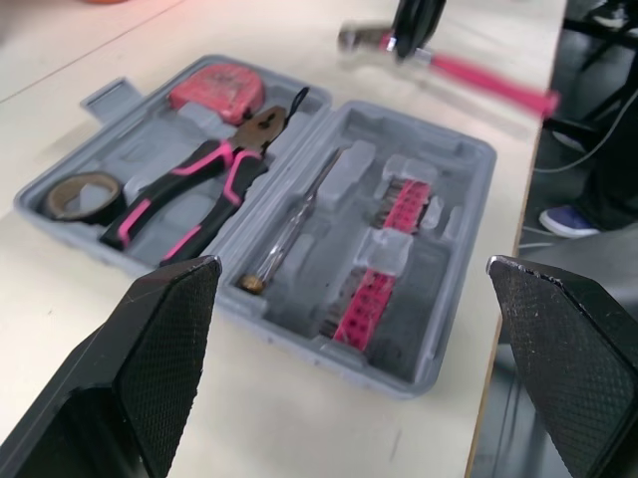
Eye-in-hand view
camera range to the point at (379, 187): 10.4 inches
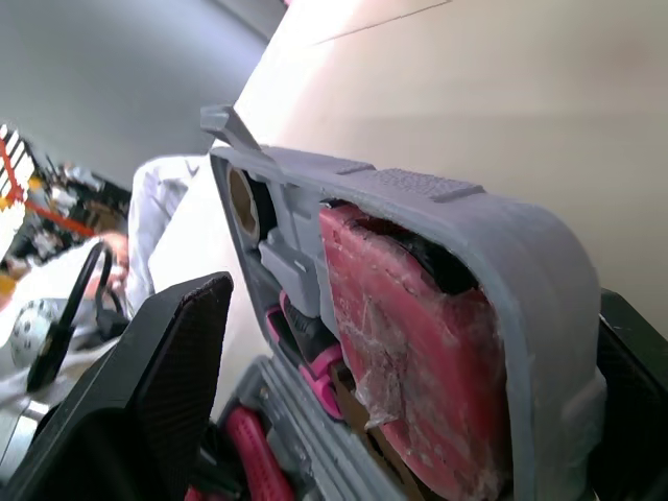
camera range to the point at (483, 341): 2.3 inches
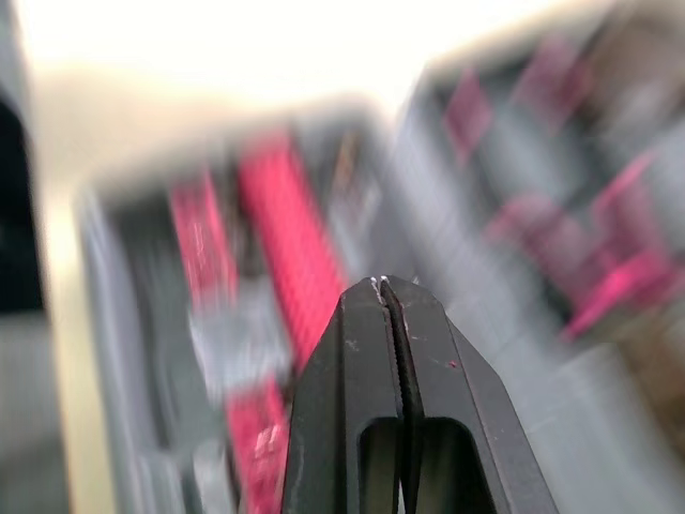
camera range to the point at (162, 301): 6.6 inches
